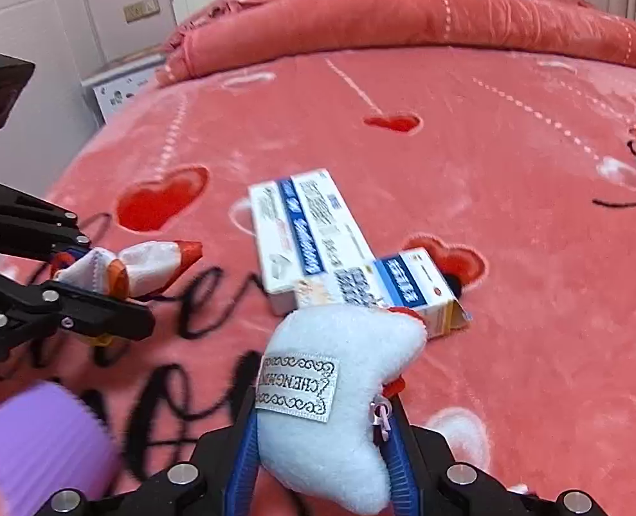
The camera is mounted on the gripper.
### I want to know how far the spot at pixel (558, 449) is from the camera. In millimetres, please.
Maybe 129 millimetres.

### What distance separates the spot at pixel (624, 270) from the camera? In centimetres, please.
About 20.2 centimetres.

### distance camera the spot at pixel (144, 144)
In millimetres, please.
Looks like 420 millimetres.

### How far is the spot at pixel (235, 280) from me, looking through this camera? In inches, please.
9.0 inches or so.

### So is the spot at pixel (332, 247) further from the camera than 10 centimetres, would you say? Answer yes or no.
Yes.

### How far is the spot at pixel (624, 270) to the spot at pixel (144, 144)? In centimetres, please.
~47.5 centimetres

